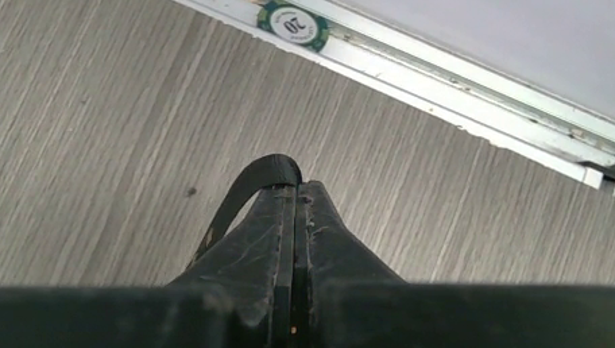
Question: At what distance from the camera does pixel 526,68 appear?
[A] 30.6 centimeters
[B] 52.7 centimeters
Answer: A

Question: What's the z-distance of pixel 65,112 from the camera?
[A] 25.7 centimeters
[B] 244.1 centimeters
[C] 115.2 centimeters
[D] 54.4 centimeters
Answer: A

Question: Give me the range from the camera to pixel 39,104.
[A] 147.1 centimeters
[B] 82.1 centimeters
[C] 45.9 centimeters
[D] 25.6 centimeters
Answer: D

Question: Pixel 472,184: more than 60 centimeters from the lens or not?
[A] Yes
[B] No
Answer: B

